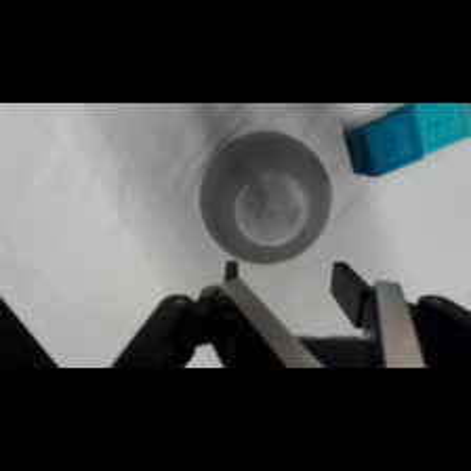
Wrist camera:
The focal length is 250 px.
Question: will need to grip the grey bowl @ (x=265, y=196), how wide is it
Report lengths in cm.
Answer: 15 cm

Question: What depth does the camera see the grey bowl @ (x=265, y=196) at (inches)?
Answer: 11 in

